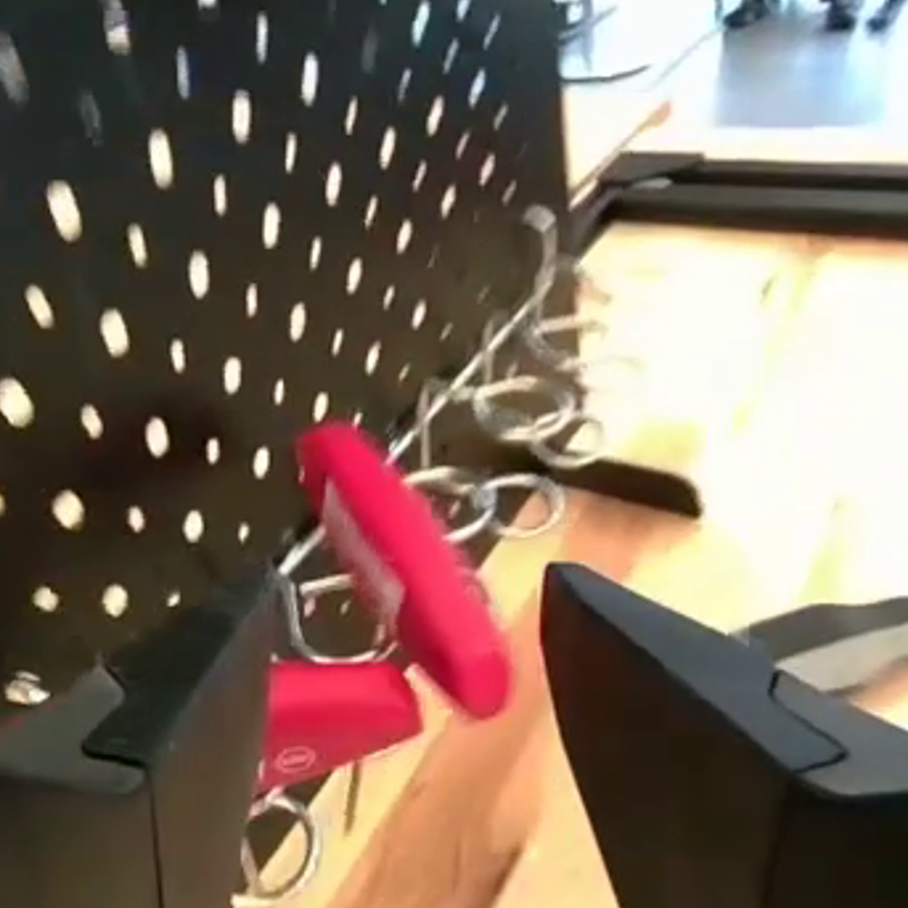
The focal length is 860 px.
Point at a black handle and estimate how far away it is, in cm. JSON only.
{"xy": [835, 644], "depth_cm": 26.8}
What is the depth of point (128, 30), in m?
0.16
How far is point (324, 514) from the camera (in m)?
0.19
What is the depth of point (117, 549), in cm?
18.0
